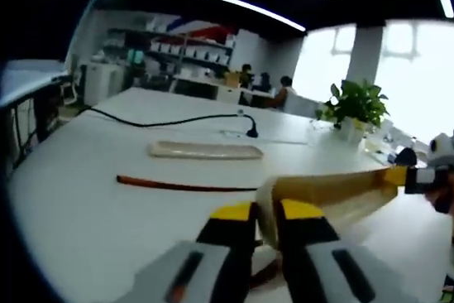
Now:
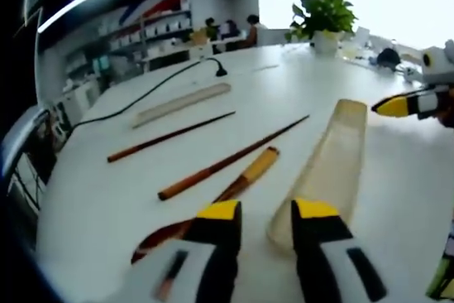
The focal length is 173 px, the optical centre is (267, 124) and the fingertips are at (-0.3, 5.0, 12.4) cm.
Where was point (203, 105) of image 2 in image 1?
[228, 165]
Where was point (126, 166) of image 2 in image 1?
[136, 200]
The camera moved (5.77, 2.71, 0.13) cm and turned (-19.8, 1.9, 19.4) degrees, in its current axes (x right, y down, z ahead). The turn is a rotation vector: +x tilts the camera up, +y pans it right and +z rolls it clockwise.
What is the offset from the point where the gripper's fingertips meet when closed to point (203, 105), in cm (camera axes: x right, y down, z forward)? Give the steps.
Match in image 1: (228, 165)
Lens distortion: too large to triangulate
Depth ≈ 32.0 cm
Right of the camera ≈ -12.7 cm
Down from the camera ≈ -3.8 cm
Offset = (right, down, depth) - fingertips = (-12.7, -3.8, 32.0) - (-0.3, 5.0, 12.4) = (-12.4, -8.8, 19.6) cm
Between the fingers? no
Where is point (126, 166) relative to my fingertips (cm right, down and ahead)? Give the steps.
Match in image 1: (136, 200)
Lens distortion: too large to triangulate
Depth ≈ 17.1 cm
Right of the camera ≈ -19.1 cm
Down from the camera ≈ 5.7 cm
Offset = (right, down, depth) - fingertips = (-19.1, 5.7, 17.1) - (-0.3, 5.0, 12.4) = (-18.8, 0.7, 4.7) cm
Between the fingers? no
